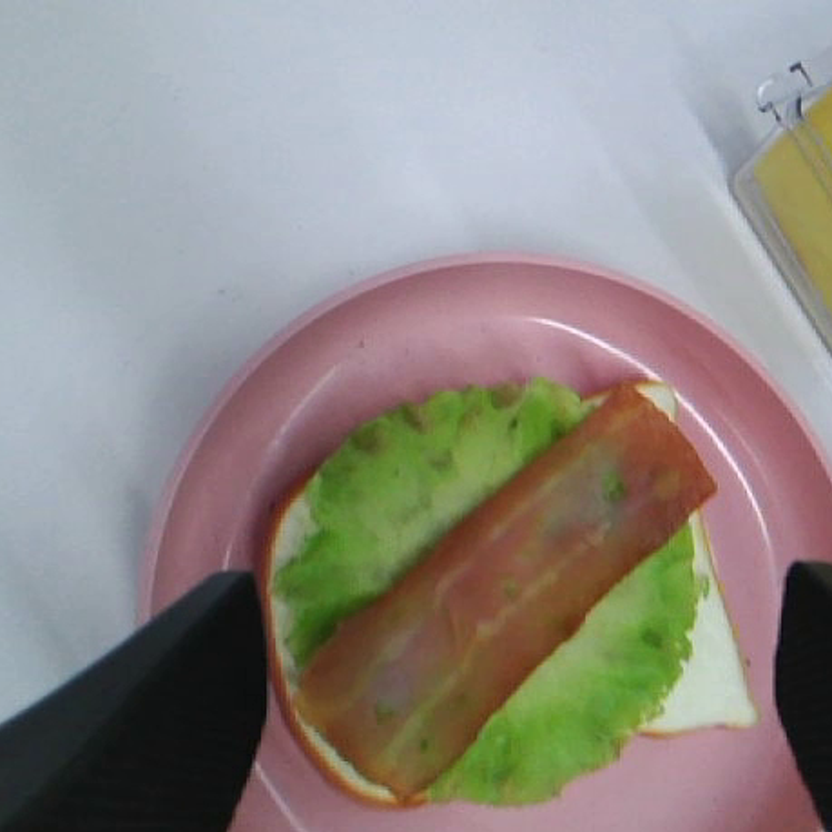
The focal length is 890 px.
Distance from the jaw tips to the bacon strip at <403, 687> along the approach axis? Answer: about 84 millimetres
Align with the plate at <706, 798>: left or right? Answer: right
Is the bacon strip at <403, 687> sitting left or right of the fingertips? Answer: left
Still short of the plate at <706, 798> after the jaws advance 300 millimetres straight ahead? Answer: no
